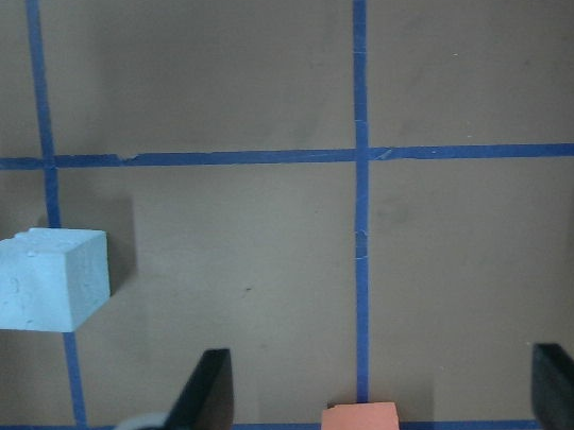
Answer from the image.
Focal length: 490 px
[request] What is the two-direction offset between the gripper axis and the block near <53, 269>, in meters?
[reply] 0.212 m to the left, 0.025 m down
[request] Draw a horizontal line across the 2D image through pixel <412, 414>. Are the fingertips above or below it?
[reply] above
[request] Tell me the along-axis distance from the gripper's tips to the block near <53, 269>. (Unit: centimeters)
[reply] 17.9 cm
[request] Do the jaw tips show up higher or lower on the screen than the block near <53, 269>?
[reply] lower
